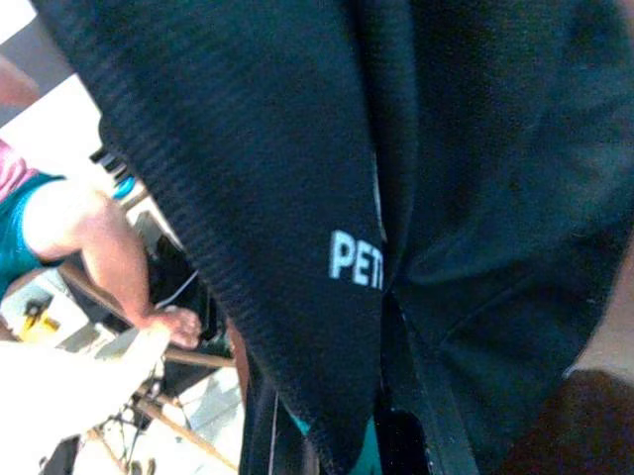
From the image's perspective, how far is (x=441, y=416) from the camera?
65mm

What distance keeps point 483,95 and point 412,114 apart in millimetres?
19

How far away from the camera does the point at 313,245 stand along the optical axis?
0.060 meters

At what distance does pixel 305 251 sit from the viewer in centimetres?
6.0

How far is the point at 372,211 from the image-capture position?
0.069 meters

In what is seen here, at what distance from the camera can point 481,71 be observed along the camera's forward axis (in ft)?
0.246

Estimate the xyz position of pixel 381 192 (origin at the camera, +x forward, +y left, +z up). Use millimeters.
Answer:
(75, -12, 7)

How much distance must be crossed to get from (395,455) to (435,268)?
49 mm

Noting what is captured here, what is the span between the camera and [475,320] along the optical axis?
0.377 ft

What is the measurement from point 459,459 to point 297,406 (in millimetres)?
26

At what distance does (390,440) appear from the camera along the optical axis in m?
0.064

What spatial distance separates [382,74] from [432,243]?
1.71 inches

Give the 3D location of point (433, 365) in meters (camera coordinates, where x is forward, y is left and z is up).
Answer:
(0.074, -0.022, -0.025)

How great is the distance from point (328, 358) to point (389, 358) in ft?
0.044

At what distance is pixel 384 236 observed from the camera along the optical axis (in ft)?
0.264

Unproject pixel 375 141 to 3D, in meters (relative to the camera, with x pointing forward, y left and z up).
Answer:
(0.071, -0.011, 0.016)

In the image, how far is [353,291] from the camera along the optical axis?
0.217ft
